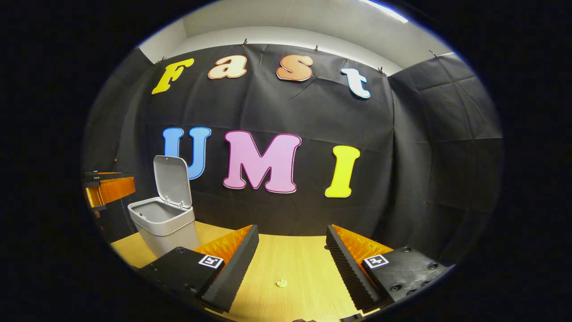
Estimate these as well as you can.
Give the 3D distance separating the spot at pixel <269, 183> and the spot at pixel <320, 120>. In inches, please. 16.0 inches
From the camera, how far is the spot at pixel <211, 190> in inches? 24.9 inches
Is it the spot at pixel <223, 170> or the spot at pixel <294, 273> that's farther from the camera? the spot at pixel <223, 170>
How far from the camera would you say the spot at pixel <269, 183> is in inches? 25.1 inches
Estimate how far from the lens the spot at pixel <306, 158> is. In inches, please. 25.2 inches
